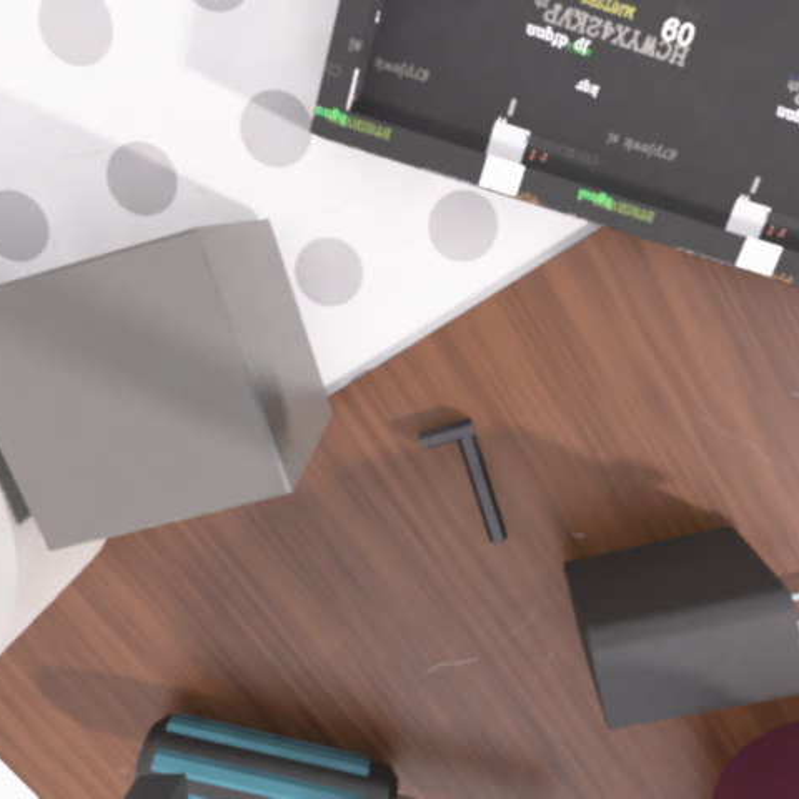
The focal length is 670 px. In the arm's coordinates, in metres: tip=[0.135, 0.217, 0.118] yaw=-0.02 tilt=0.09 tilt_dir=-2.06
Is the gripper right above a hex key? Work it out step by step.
Hex key: at (473, 468)
Where the gripper would land: (473, 512)
Offset right in the image ≈ 0.000 m
Offset up in the image ≈ 0.015 m
Image right, in the arm's axes = (cos(yaw), sin(yaw)) = (cos(-0.02), sin(-0.02)) = (1.000, -0.020)
Image up, in the arm's axes = (-sin(yaw), cos(yaw)) = (0.020, 1.000)
Move = offset right · image right + offset up · image up = 0.000 · (1.000, -0.020) + 0.015 · (0.020, 1.000) = (0.000, 0.015) m
New position = tip + move = (0.135, 0.217) + (0.000, 0.015) = (0.135, 0.232) m
Distance to move = √(0.000² + 0.015²) = 0.015 m
Lined up (within 0.02 m)? 0.015 < 0.02, so yes
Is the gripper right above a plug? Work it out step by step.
Plug: at (693, 626)
Where the gripper would land: (473, 512)
Offset right in the image ≈ 0.047 m
Offset up in the image ≈ -0.011 m
Image right, in the arm's axes = (cos(yaw), sin(yaw)) = (cos(-0.02), sin(-0.02)) = (1.000, -0.020)
Image up, in the arm's axes = (-sin(yaw), cos(yaw)) = (0.020, 1.000)
Move = offset right · image right + offset up · image up = 0.047 · (1.000, -0.020) + (-0.011) · (0.020, 1.000) = (0.047, -0.012) m
New position = tip + move = (0.135, 0.217) + (0.047, -0.012) = (0.182, 0.205) m
Distance to move = √(0.047² + (-0.012)²) = 0.049 m
Lined up (within 0.02 m)? 0.049 ≥ 0.02, so no
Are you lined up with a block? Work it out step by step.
Block: at (145, 382)
Where the gripper would land: (473, 512)
Offset right in the image ≈ -0.061 m
Offset up in the image ≈ 0.052 m
Image right, in the arm's axes = (cos(yaw), sin(yaw)) = (cos(-0.02), sin(-0.02)) = (1.000, -0.020)
Image up, in the arm's axes = (-sin(yaw), cos(yaw)) = (0.020, 1.000)
Move = offset right · image right + offset up · image up = -0.061 · (1.000, -0.020) + 0.052 · (0.020, 1.000) = (-0.060, 0.053) m
New position = tip + move = (0.135, 0.217) + (-0.060, 0.053) = (0.075, 0.270) m
Distance to move = √((-0.060)² + 0.053²) = 0.080 m
Lined up (within 0.02 m)? 0.080 ≥ 0.02, so no
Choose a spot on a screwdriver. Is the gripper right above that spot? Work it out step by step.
Screwdriver: at (258, 764)
Where the gripper would land: (473, 512)
Offset right in the image ≈ -0.062 m
Offset up in the image ≈ -0.070 m
Image right, in the arm's axes = (cos(yaw), sin(yaw)) = (cos(-0.02), sin(-0.02)) = (1.000, -0.020)
Image up, in the arm's axes = (-sin(yaw), cos(yaw)) = (0.020, 1.000)
Move = offset right · image right + offset up · image up = -0.062 · (1.000, -0.020) + (-0.070) · (0.020, 1.000) = (-0.063, -0.069) m
New position = tip + move = (0.135, 0.217) + (-0.063, -0.069) = (0.072, 0.148) m
Distance to move = √((-0.063)² + (-0.069)²) = 0.093 m
Lined up (within 0.02 m)? 0.093 ≥ 0.02, so no
